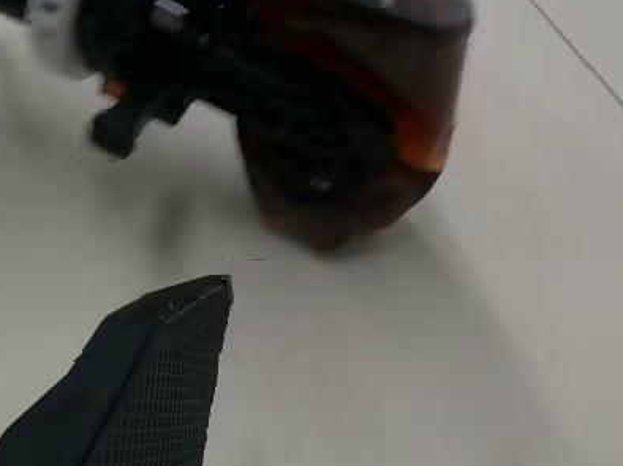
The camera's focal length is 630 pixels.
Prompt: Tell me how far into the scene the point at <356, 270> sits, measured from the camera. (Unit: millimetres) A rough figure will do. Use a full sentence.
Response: The camera sees the point at <356, 270> at a depth of 262 mm.

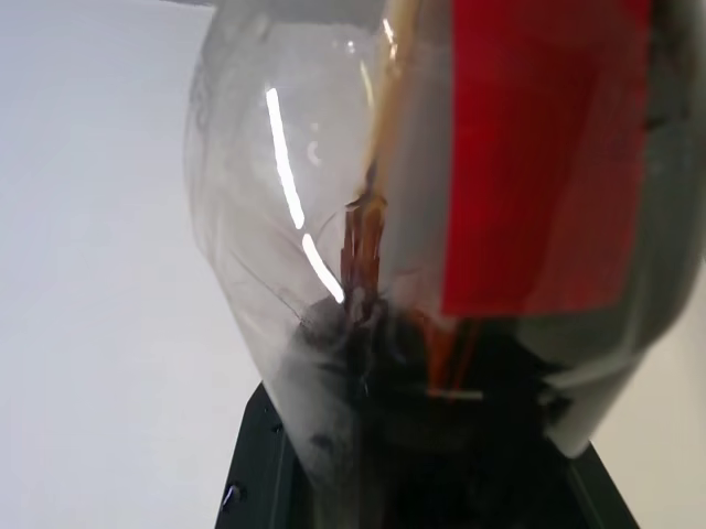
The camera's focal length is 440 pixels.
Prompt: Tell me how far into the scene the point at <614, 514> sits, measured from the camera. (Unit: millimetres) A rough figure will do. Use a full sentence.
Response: The camera sees the point at <614, 514> at a depth of 70 mm.

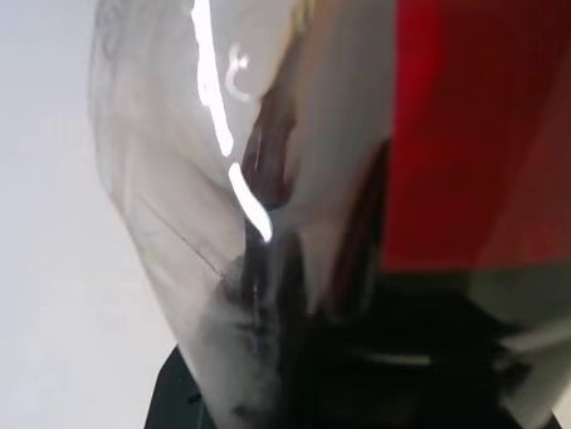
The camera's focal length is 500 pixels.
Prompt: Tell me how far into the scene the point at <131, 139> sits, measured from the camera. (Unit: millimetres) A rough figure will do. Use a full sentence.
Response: The camera sees the point at <131, 139> at a depth of 251 mm.

